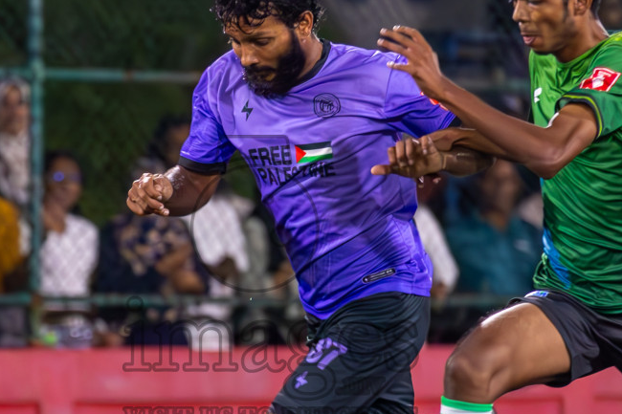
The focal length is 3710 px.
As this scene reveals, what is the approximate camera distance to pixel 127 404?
18.3 m

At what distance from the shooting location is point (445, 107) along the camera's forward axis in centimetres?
978

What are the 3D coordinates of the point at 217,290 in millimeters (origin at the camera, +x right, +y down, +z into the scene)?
(-490, 437, 19475)

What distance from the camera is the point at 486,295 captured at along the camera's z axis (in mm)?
19865

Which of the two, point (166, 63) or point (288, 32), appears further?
point (166, 63)

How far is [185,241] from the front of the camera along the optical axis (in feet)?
63.8

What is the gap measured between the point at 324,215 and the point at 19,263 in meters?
8.26

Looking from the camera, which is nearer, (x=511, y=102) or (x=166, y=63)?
(x=511, y=102)

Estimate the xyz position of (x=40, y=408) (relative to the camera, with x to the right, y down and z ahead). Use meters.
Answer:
(-1.32, 0.99, 18.14)

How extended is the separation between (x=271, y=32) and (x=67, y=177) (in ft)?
30.6

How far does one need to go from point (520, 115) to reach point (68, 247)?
3308mm

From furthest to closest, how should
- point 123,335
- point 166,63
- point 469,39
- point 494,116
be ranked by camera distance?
point 166,63, point 469,39, point 123,335, point 494,116

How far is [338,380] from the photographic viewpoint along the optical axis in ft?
35.6

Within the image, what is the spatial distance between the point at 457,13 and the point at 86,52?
9.86 feet

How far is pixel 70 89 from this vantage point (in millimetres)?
26990

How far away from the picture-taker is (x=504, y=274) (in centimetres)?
2056

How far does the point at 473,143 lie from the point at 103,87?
58.8ft

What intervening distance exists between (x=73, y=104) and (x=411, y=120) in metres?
16.1

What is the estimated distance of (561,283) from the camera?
11.0m

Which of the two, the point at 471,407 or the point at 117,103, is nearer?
the point at 471,407

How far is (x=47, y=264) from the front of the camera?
19172 mm

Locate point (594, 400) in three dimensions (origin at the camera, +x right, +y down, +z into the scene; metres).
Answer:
(1.50, 1.02, 19.56)

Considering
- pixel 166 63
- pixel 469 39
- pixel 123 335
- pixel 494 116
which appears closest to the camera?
pixel 494 116
